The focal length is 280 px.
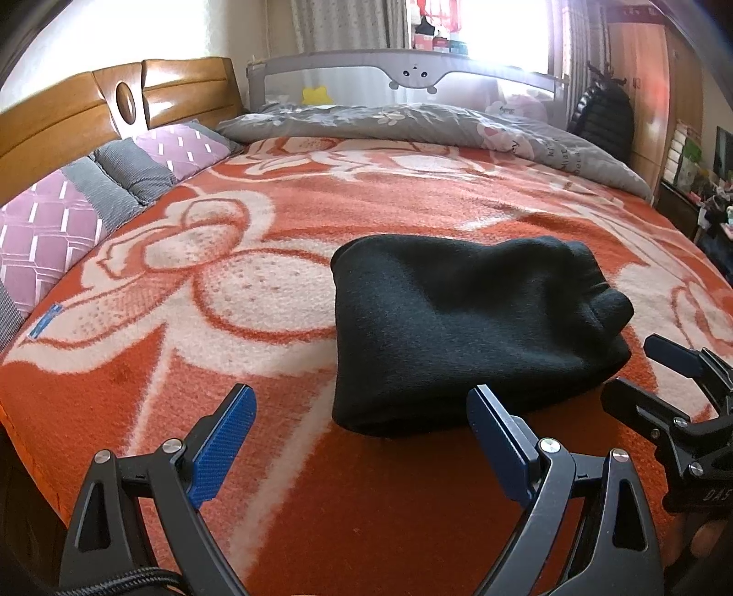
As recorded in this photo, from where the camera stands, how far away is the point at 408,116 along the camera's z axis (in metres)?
0.809

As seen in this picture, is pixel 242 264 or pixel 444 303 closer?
pixel 444 303

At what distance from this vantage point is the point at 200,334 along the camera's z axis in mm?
245

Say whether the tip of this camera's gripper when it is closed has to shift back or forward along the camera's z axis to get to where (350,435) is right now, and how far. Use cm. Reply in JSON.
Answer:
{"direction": "forward", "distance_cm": 3.8}

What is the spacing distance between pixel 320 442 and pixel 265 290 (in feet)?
0.599

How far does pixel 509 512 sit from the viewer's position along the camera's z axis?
0.118 meters

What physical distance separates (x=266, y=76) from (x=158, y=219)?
144.4 centimetres

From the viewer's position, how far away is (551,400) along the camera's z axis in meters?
0.162

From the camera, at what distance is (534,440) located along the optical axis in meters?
0.071

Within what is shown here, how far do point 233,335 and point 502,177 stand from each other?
0.699 m

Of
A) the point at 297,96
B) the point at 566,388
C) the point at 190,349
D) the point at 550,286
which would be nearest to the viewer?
the point at 566,388

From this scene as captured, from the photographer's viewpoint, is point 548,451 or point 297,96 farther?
point 297,96

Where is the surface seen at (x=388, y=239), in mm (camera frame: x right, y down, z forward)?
(23, -54, 213)

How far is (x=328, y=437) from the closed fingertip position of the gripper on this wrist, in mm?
64

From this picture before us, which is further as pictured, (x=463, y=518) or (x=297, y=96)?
(x=297, y=96)

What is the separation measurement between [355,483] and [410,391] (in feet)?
0.240

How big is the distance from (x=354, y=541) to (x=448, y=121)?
1.078m

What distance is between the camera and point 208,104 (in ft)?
3.397

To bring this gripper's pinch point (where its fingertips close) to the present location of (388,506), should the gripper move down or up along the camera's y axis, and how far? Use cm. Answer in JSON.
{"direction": "down", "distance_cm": 7.6}

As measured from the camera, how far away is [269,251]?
355mm

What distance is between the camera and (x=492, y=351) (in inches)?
5.43

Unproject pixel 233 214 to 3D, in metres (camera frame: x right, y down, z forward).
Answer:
(-0.229, -0.172, 0.458)

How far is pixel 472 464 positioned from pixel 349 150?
92.1 centimetres

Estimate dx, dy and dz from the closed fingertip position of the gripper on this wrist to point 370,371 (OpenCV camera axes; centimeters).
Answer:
(0.6, -0.5, 0.2)

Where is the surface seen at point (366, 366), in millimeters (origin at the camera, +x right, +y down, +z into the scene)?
(4, 28, 136)

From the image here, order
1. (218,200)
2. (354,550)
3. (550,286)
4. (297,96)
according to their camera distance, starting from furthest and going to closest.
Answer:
(297,96)
(218,200)
(550,286)
(354,550)

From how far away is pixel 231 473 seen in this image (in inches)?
5.64
